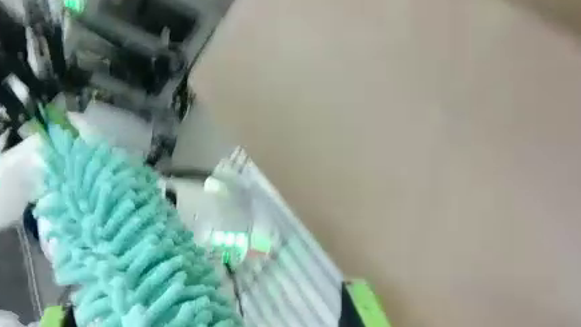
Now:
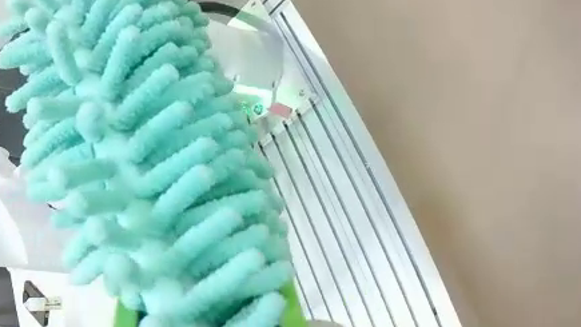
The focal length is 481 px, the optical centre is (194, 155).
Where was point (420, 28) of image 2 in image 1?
[349, 159]
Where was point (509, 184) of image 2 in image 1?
[438, 261]
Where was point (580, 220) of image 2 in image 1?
[501, 272]
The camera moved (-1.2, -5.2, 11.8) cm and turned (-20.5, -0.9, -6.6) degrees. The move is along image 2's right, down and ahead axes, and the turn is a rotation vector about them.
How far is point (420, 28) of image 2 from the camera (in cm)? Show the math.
In image 1: (349, 159)
Lens distortion: too large to triangulate
Estimated depth ~ 45.0 cm
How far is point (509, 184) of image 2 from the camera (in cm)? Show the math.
In image 1: (438, 261)
Lens distortion: too large to triangulate
Estimated depth ~ 36.5 cm
